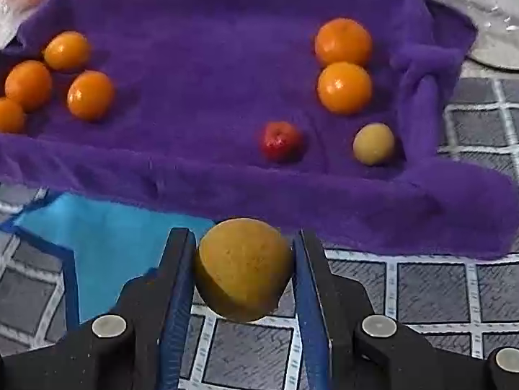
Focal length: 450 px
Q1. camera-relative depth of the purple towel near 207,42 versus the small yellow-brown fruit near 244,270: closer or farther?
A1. farther

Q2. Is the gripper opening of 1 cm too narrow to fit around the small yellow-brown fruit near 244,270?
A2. yes

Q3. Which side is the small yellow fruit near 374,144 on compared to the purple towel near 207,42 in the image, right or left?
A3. right

